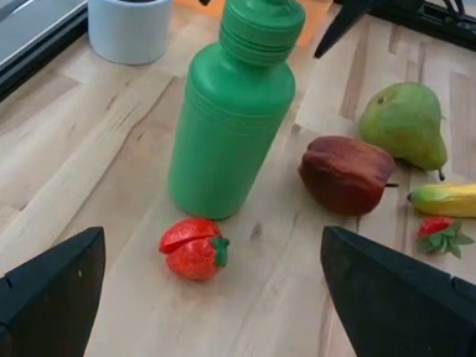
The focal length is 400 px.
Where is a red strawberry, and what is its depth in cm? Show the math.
Position in the image: (441, 239)
Edges: (443, 253), (447, 218)
Apparent span = √((447 - 443)² + (253 - 218)²) = 35 px
Actual span ≈ 3.0 cm
Distance = focal length × actual span / apparent span = 400 × 3.0 / 35 = 34.3 cm
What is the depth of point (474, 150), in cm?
45.8
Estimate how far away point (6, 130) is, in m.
0.374
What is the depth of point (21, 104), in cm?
39.9
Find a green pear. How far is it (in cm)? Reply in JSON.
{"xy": [401, 119], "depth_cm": 38.7}
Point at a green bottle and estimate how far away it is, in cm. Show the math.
Position in the image: (241, 78)
Edges: (187, 82), (290, 102)
Apparent span = √((290 - 187)² + (102 - 82)²) = 105 px
Actual span ≈ 6.7 cm
Distance = focal length × actual span / apparent span = 400 × 6.7 / 105 = 25.5 cm
